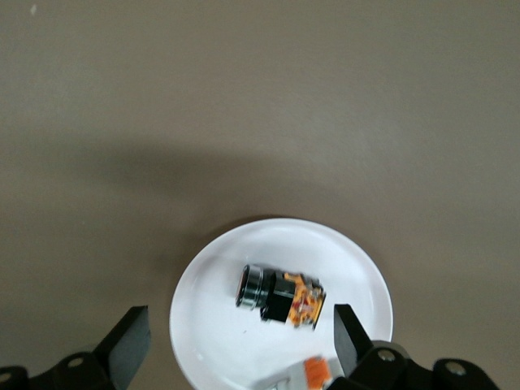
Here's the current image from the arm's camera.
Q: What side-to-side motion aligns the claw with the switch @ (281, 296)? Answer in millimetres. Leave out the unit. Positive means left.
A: -27
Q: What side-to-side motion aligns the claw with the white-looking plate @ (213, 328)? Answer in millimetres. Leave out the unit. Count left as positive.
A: +31
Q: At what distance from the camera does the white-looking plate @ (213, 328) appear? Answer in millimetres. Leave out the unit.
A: 273
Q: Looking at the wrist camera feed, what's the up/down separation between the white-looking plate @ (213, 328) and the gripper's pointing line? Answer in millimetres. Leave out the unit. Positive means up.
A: -68
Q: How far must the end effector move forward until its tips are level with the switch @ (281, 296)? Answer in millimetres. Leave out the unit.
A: 74
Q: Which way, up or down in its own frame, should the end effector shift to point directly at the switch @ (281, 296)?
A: down
